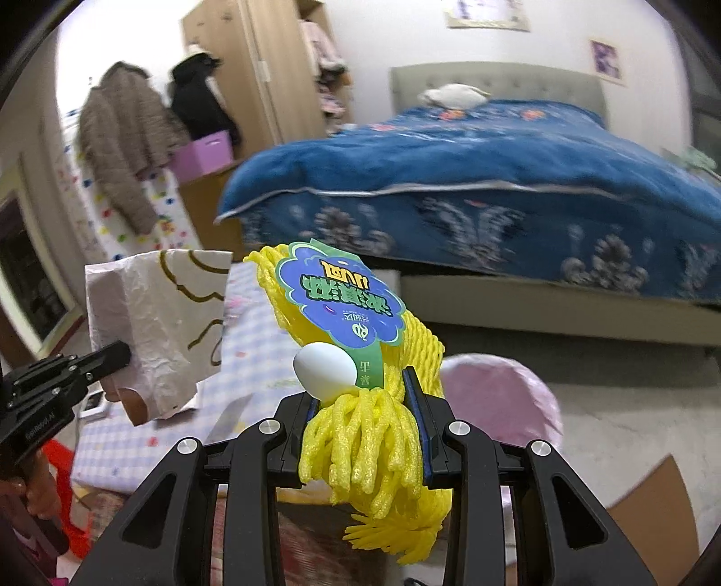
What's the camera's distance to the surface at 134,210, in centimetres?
99.9 centimeters
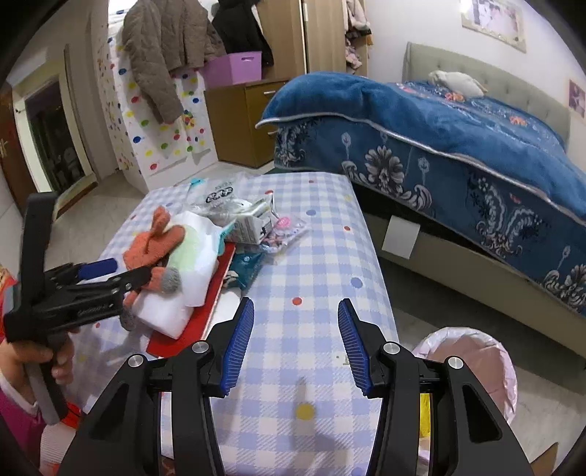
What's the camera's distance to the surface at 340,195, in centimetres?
37.9 centimeters
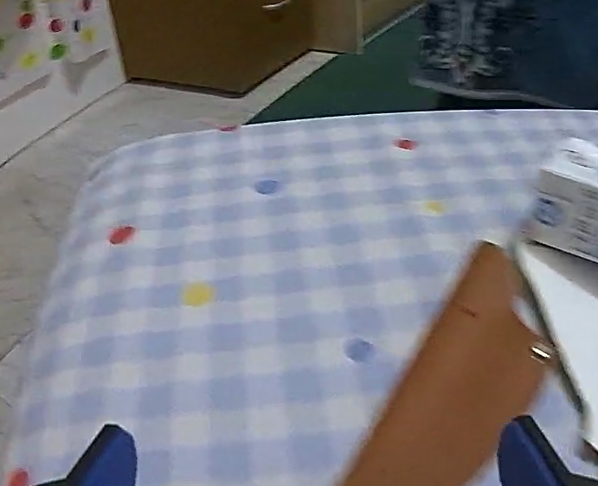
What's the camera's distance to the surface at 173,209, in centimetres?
30.4 centimeters
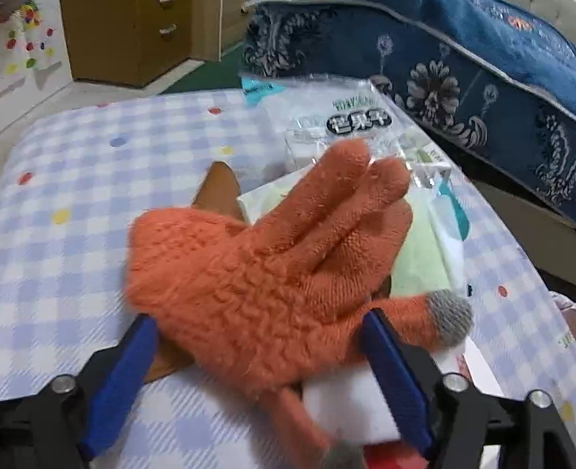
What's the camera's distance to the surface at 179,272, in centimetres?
13.1 centimeters
